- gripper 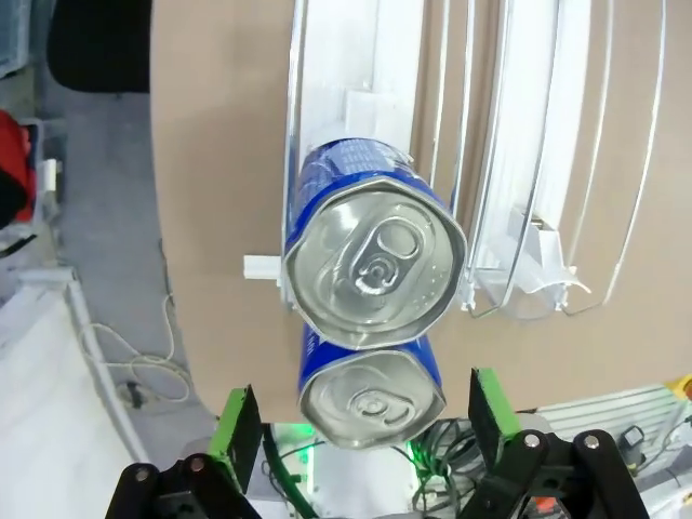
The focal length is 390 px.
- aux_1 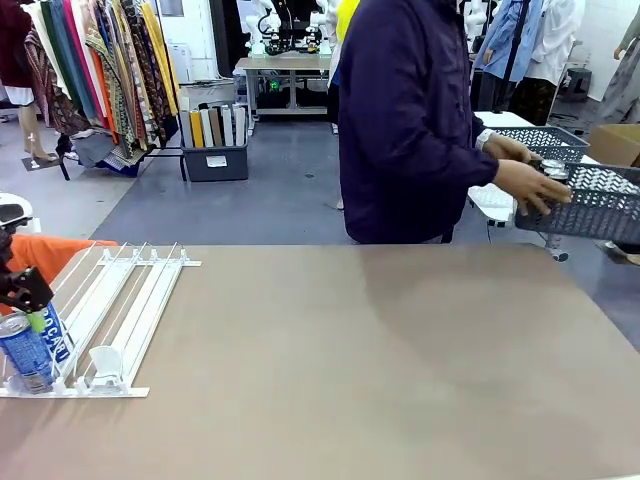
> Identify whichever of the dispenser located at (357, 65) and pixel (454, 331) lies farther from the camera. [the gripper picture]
Pixel (454, 331).
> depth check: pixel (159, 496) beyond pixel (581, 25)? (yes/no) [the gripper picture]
No.
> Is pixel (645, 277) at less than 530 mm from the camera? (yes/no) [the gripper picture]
Yes.
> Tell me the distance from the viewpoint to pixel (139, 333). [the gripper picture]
~1355 mm.
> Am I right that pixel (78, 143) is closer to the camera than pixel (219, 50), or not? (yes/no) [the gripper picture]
No.
